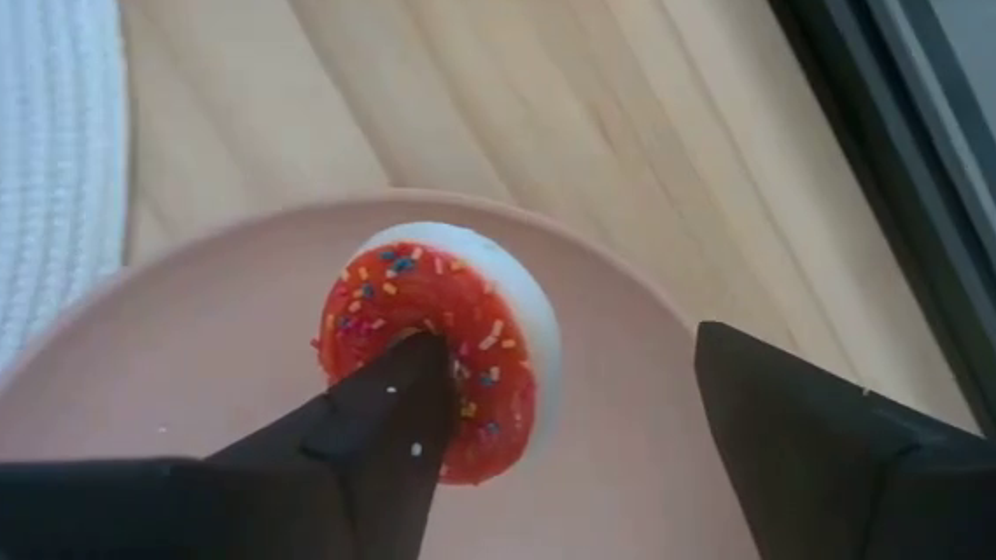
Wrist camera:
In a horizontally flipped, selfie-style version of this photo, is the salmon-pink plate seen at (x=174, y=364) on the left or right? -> right
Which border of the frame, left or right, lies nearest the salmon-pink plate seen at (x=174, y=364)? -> left
